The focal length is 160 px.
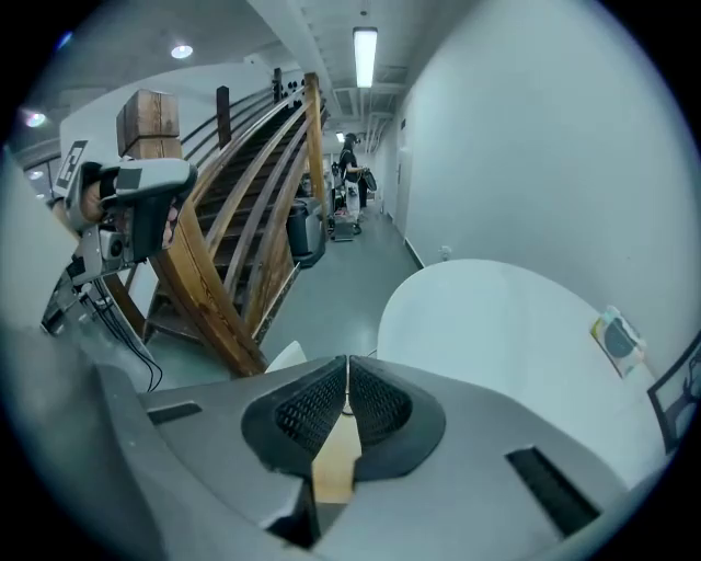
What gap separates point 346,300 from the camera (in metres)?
1.392

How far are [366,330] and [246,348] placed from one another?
29.68 inches

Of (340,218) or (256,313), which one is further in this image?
(340,218)

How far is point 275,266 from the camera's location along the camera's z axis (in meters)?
1.266

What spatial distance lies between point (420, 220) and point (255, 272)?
1.666 m

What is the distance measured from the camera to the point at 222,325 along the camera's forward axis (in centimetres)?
54.8

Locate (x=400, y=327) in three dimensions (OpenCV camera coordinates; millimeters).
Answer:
(68, 68, 216)

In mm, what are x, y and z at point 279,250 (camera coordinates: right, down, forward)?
(-600, -230, 1335)

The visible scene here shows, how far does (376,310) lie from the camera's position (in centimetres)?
127.9

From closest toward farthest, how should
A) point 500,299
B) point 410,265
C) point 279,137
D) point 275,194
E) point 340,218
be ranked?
1. point 500,299
2. point 279,137
3. point 275,194
4. point 410,265
5. point 340,218

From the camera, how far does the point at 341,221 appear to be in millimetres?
2254

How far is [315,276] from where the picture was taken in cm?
170.6

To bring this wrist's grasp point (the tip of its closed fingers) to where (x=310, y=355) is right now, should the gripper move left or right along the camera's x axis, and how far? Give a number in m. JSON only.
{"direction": "left", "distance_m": 0.246}

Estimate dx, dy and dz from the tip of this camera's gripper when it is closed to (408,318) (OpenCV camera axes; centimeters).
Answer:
(9.0, 0.6, 12.1)

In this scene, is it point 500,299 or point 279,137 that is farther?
point 279,137

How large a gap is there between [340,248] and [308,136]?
152.4 cm

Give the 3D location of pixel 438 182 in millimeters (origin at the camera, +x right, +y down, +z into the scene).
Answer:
(740, -798, 1182)

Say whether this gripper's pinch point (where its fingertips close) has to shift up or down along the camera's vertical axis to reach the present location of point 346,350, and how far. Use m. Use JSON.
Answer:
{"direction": "down", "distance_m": 0.411}

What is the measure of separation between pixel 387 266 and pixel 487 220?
1197mm

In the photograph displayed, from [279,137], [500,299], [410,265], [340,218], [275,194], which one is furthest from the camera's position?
[340,218]

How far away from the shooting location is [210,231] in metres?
0.556

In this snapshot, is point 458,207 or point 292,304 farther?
point 292,304

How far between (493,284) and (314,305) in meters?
1.247

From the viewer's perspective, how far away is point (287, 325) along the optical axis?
1173mm

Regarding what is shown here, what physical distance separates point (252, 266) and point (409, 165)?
88.88 inches

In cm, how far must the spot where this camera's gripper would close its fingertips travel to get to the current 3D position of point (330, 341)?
103.9

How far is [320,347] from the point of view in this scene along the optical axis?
1.026 m
